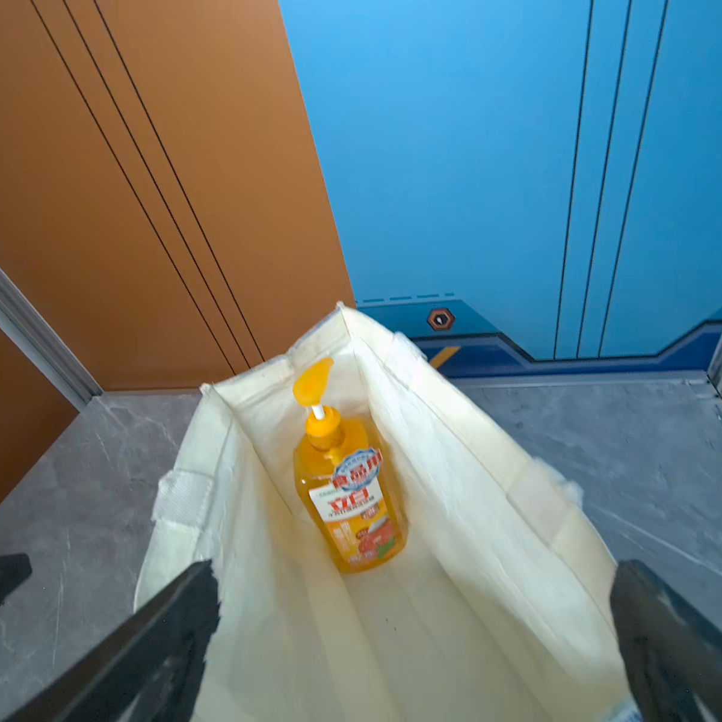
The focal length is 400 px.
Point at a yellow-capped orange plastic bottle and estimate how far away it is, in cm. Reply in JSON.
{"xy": [345, 479], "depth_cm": 38.9}
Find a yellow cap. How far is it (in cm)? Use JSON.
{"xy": [313, 382], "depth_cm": 36.4}
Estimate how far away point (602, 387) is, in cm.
65.8
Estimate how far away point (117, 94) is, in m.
0.500
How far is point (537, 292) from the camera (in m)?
0.623
